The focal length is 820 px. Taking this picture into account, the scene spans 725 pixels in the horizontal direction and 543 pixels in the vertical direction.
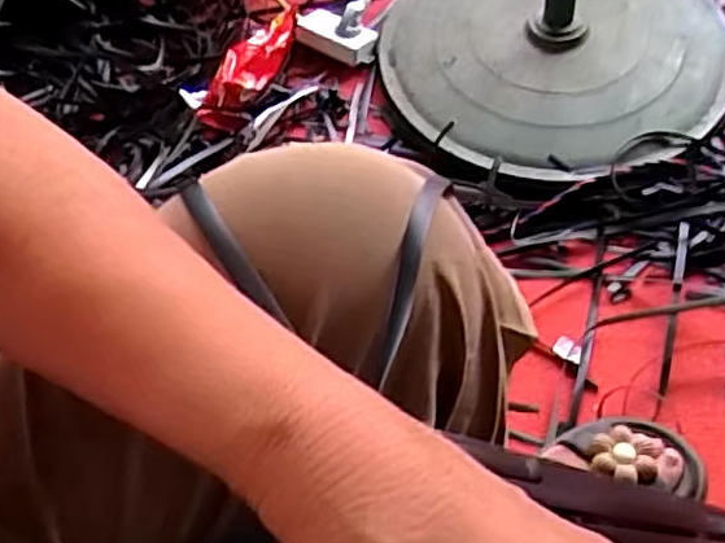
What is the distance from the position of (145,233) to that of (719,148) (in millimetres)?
865

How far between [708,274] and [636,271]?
0.075m

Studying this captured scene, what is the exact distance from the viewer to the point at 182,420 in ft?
0.715

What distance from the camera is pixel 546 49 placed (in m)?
1.034

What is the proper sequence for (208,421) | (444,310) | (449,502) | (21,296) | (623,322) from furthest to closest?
(623,322) > (444,310) > (21,296) > (208,421) > (449,502)

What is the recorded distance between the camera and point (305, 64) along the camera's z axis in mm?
1091

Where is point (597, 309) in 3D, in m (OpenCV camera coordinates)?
(0.249, 0.040, 0.867)

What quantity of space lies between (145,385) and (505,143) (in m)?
0.782

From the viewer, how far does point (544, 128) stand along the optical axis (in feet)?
3.150

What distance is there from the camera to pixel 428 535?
0.185 m

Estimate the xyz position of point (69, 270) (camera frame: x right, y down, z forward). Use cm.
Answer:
(-8.5, 0.0, 24.3)

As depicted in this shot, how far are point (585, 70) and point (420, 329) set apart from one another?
74.1 cm

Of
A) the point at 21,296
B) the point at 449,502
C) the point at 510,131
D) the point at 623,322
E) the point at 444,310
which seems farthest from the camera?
the point at 510,131

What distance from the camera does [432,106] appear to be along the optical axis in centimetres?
100.7

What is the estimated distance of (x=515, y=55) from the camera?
103.5cm

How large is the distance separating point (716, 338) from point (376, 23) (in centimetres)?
61.9

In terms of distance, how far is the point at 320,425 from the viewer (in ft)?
0.673

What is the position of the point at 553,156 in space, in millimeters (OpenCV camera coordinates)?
(220, -133, 944)

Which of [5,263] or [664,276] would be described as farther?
[664,276]

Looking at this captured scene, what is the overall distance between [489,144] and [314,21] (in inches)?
13.03

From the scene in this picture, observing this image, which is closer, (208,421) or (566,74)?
(208,421)

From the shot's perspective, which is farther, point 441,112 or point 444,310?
point 441,112

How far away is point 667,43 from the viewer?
1.018 m
